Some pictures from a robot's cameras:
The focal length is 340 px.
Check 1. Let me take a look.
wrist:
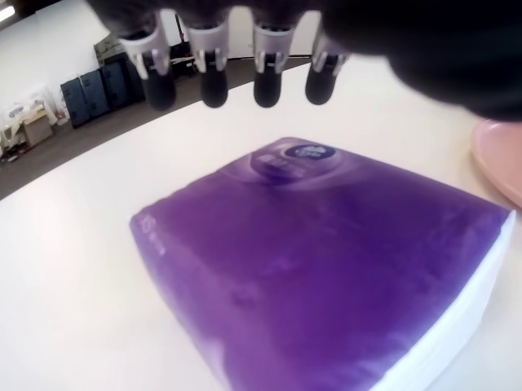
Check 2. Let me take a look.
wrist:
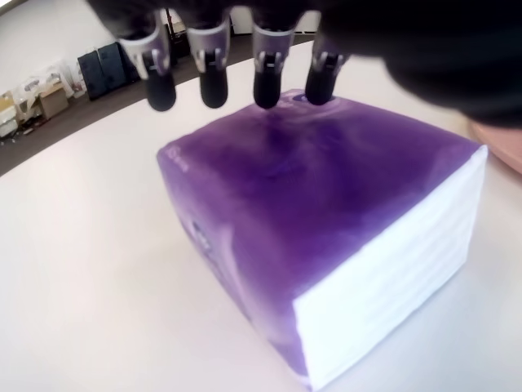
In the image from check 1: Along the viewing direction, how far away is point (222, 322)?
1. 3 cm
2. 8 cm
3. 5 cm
2. 8 cm
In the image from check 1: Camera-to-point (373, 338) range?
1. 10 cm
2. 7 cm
2. 7 cm
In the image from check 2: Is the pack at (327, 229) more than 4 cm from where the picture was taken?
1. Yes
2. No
1. Yes
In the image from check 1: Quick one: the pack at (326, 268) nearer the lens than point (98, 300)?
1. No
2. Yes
2. Yes
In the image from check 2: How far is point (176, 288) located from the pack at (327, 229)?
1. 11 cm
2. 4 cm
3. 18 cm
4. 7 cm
1. 11 cm
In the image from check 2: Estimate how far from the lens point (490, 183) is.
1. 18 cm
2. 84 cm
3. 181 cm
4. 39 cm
1. 18 cm
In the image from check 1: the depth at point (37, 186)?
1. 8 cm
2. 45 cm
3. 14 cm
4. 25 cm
2. 45 cm
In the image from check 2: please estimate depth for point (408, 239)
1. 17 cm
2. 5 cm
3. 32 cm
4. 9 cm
4. 9 cm
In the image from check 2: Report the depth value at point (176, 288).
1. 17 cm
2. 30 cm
1. 17 cm
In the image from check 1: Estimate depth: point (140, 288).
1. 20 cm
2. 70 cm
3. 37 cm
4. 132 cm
1. 20 cm
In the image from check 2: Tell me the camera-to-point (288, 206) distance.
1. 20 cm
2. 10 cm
2. 10 cm
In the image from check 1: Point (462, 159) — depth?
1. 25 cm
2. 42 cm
1. 25 cm
